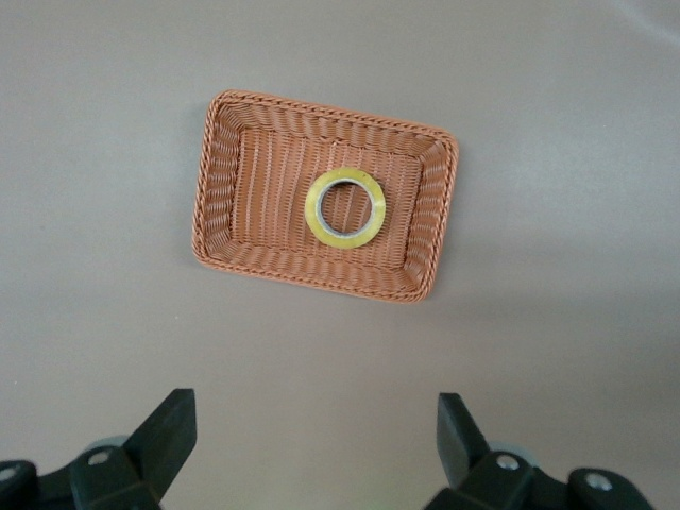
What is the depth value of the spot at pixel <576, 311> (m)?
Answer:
0.644 m
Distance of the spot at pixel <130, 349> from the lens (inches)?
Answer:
26.0 in
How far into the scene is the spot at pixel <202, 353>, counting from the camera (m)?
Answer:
0.660 m
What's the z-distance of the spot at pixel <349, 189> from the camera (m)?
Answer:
0.623 m
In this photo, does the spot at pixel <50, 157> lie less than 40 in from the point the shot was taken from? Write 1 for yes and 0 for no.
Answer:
1
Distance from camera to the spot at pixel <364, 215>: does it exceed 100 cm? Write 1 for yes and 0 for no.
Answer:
0
